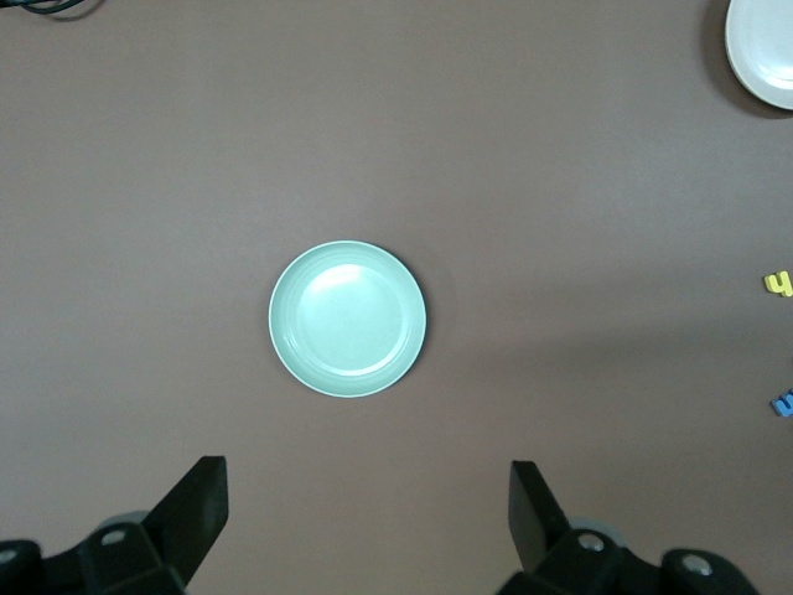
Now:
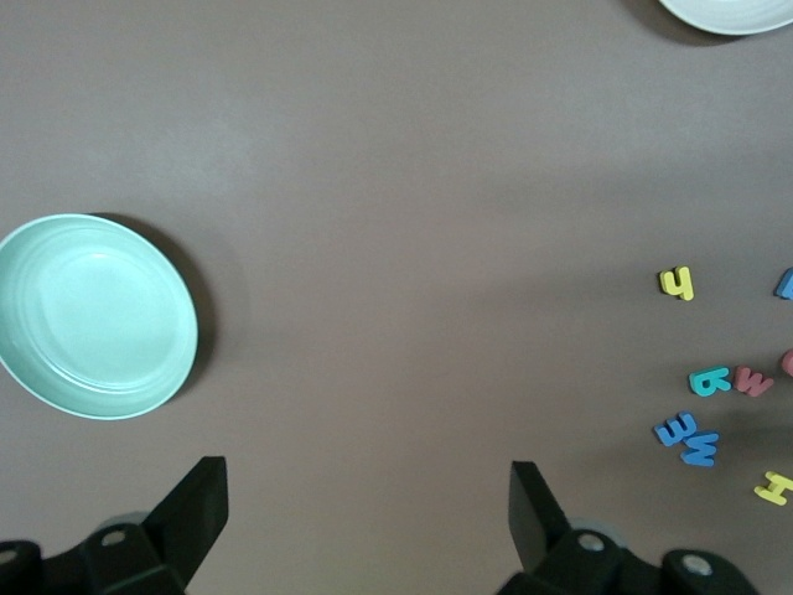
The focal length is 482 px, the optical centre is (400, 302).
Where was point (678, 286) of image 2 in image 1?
[780, 286]
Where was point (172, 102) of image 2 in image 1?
[414, 165]
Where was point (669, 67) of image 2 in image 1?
[758, 133]
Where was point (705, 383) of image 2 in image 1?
out of view
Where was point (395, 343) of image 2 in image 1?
[566, 336]
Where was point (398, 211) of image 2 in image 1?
[570, 236]
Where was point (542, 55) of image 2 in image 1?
[668, 128]
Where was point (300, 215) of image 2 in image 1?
[499, 241]
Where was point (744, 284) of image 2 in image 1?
out of view
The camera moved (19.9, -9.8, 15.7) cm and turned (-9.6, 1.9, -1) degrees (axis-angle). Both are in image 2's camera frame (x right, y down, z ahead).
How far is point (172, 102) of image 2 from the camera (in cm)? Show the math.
Same point in image 1: (414, 165)
Lens distortion: small
With the camera's turn undone = (414, 165) rotated by (9.6, -1.9, 1) degrees = (402, 73)
Disparity in x = 402 - 172 = 230 px
Pixels from centre = 402 - 400 = 2 px
Depth = (focal length · move right - pixels from centre · move ahead) / disparity = (482 · 19.9 - 2 · 15.7) / 230 = (9591.8 - 31.4) / 230 = 9560.4 / 230 = 41.6 cm
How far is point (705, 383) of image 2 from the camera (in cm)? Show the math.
Same point in image 1: out of view, so can't triangulate
Estimated depth ≈ 48.0 cm
